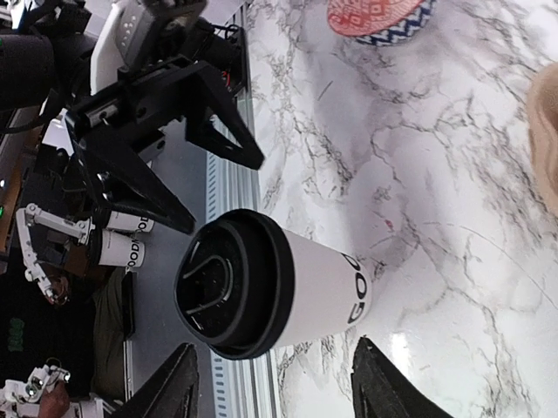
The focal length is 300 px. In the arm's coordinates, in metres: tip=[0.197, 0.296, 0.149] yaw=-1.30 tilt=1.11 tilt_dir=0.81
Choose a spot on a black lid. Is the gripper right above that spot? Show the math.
Black lid: pixel (235, 282)
Where the gripper would land: (417, 335)
Gap right in the picture: about -0.042 m
Gap up in the picture: about 0.035 m
Picture right, in the arm's axes = (cos(yaw), sin(yaw)) = (cos(-1.30), sin(-1.30)) = (0.267, -0.964)
Picture up, in the arm's axes = (-sin(yaw), cos(yaw)) = (0.964, 0.267)
Move = gap right * picture right + gap up * picture up = -0.042 * (0.267, -0.964) + 0.035 * (0.964, 0.267) = (0.023, 0.050) m
New position = tip + move = (0.197, 0.296) + (0.023, 0.050) = (0.220, 0.346) m
Distance to move = sqrt(0.023^2 + 0.050^2) = 0.055 m
Lined up (within 0.02 m)? 0.055 >= 0.02, so no
